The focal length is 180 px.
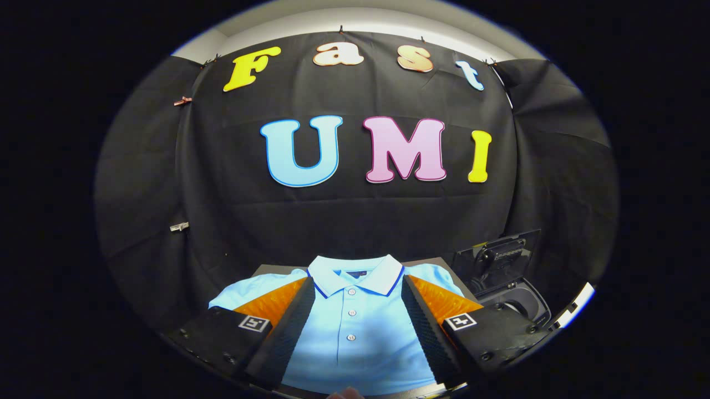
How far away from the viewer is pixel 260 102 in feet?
1.884

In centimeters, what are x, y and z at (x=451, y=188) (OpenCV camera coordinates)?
(45.0, -10.1, 79.4)

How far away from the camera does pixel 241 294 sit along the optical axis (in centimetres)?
20.2

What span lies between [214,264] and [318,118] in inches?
39.63

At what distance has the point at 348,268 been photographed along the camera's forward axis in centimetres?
31.8

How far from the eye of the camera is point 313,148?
0.675 metres

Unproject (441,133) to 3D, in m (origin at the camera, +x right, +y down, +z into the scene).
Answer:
(0.384, -0.390, 0.712)

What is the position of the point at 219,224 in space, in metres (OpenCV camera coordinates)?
(-0.685, 0.098, 0.705)

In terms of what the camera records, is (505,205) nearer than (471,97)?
No

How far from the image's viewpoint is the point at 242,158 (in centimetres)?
63.8

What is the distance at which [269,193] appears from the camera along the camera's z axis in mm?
701

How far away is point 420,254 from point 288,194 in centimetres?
71.7

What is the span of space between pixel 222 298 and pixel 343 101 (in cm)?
81.4

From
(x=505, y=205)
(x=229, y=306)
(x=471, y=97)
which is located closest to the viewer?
(x=229, y=306)

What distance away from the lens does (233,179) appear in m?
0.658

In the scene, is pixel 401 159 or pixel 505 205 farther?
pixel 505 205

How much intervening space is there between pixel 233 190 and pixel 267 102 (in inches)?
18.52

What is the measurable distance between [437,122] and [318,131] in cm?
53.1

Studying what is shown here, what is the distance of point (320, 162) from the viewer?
2.278ft

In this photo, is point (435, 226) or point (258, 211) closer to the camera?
point (258, 211)

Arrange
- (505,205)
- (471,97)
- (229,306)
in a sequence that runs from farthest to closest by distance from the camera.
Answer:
(505,205), (471,97), (229,306)

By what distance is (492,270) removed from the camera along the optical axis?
0.374 meters

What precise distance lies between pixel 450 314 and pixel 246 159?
0.832m
